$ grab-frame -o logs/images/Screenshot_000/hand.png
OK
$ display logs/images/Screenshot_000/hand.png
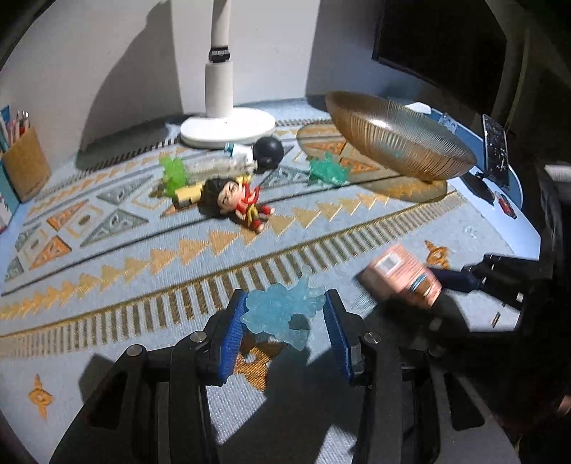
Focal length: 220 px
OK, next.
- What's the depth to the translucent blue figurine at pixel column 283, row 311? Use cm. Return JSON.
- {"result_cm": 10.5}
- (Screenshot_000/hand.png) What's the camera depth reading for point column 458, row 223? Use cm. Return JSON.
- {"result_cm": 22.8}
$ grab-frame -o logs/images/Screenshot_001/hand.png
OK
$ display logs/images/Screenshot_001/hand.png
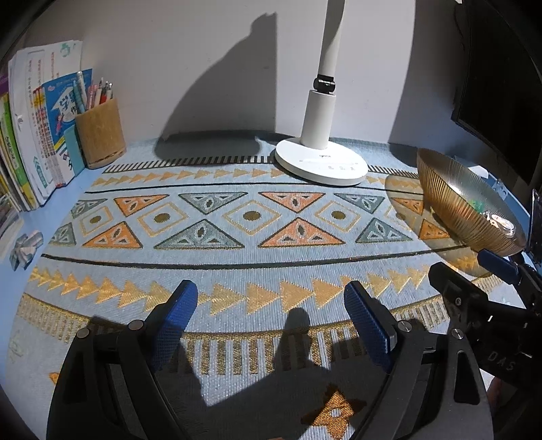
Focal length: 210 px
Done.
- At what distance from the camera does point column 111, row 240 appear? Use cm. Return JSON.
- {"result_cm": 17.2}
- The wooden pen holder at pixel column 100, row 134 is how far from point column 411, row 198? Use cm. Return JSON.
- {"result_cm": 55.4}
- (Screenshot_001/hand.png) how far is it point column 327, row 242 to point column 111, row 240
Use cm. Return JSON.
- {"result_cm": 22.3}
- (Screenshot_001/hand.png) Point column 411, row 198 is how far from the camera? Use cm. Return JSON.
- {"result_cm": 28.3}
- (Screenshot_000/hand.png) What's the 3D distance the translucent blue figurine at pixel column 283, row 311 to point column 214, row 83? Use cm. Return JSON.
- {"result_cm": 34.4}
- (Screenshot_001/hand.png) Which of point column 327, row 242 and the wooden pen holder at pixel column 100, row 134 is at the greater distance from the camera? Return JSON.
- {"result": "wooden pen holder at pixel column 100, row 134"}
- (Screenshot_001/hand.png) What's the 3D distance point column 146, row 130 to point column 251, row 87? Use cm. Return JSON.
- {"result_cm": 22.6}
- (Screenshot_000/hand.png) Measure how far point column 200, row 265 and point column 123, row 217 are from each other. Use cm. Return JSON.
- {"result_cm": 11.3}
